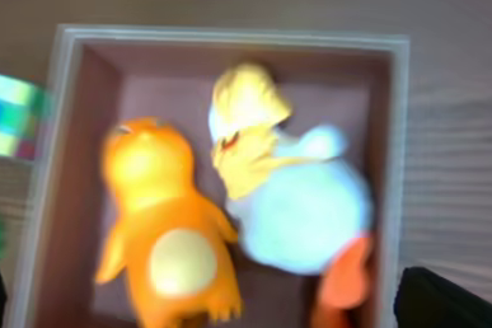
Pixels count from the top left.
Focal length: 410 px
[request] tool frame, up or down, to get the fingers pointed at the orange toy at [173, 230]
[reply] down
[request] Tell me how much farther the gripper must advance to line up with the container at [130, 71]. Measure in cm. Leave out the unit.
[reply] 23.1
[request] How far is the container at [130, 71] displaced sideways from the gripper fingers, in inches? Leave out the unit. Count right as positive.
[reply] -1.9
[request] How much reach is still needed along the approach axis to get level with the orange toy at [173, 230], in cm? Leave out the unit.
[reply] 12.6
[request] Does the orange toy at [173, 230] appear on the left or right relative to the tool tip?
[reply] left
